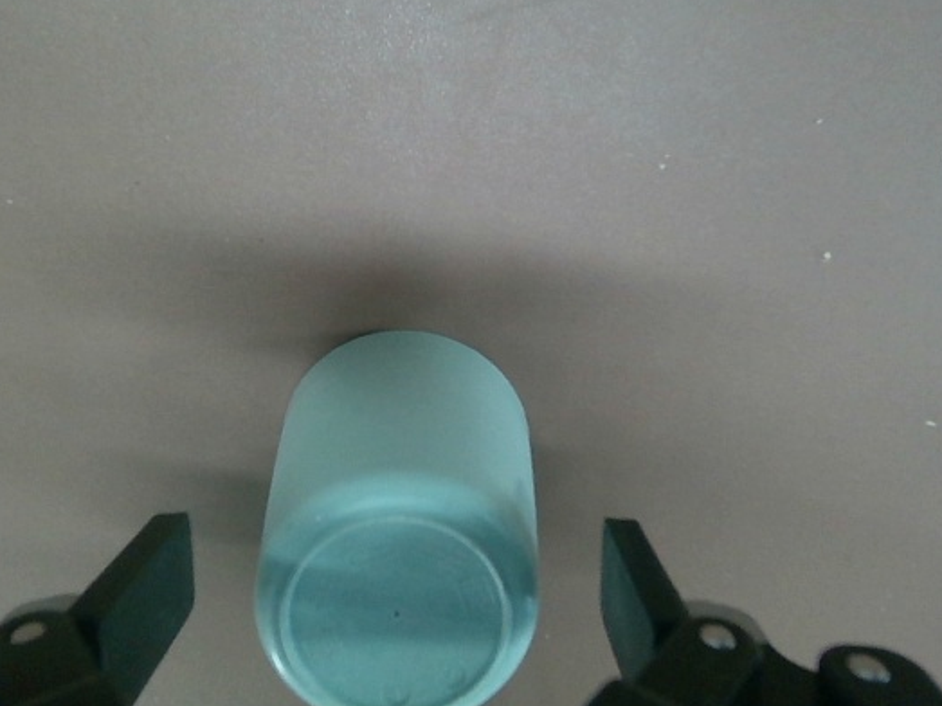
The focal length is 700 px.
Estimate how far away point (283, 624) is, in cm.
13.1
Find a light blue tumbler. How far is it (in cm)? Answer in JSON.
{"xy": [398, 568], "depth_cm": 12.9}
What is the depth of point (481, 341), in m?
0.210
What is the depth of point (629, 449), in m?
0.215
